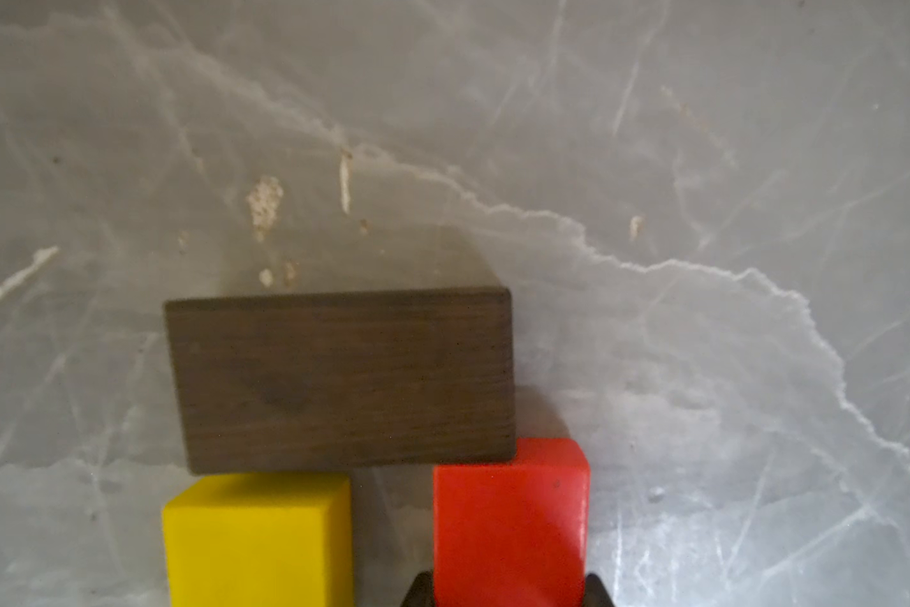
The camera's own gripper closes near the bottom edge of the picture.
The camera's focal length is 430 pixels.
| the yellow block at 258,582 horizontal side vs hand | left |
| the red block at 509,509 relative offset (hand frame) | 0.2 cm right, 2.8 cm up, 0.3 cm back |
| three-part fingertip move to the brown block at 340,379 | 2.8 cm left, 5.0 cm up, 0.4 cm forward |
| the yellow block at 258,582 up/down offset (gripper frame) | 1.6 cm up |
